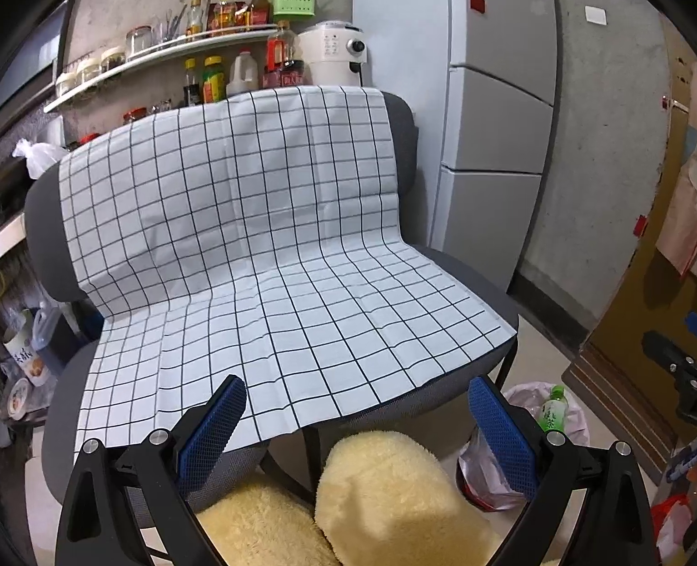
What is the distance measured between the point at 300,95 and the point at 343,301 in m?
0.399

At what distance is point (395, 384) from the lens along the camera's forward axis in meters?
0.306

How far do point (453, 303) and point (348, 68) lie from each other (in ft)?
2.270

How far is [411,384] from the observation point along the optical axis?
0.305 metres

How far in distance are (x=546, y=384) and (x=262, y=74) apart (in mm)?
1102

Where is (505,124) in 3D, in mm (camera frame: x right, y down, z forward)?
(408, -426, 566)

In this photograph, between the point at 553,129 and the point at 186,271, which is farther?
the point at 553,129

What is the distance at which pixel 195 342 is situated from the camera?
363 mm

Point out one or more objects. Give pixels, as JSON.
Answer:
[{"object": "white appliance", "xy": [333, 52]}, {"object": "shelf", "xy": [171, 50]}]

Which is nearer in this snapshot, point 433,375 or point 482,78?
point 433,375

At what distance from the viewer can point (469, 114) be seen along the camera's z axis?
0.507 meters

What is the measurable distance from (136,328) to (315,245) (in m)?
0.391

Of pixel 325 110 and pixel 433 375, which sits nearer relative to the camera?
pixel 433 375

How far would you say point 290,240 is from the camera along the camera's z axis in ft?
1.752

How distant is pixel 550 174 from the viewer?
2.632 feet

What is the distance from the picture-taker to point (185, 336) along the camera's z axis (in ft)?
1.233

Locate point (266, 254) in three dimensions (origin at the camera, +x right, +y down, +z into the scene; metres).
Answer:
(-0.158, -0.057, 0.524)

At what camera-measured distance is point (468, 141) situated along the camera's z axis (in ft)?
1.808
